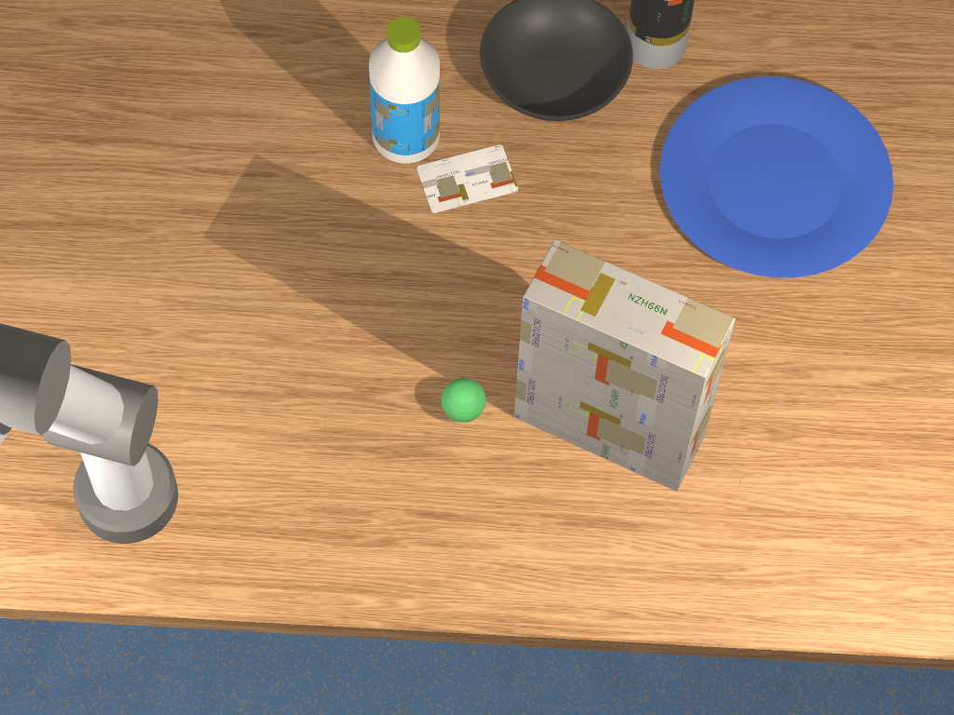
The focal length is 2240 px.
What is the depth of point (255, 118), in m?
2.158
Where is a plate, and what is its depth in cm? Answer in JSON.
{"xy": [776, 177], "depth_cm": 213.4}
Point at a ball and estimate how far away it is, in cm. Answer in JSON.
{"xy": [463, 399], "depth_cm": 198.8}
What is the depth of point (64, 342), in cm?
154.0
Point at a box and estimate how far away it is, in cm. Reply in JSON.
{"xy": [619, 364], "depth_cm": 183.4}
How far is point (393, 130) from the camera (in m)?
2.089
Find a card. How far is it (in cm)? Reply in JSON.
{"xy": [467, 179], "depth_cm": 213.1}
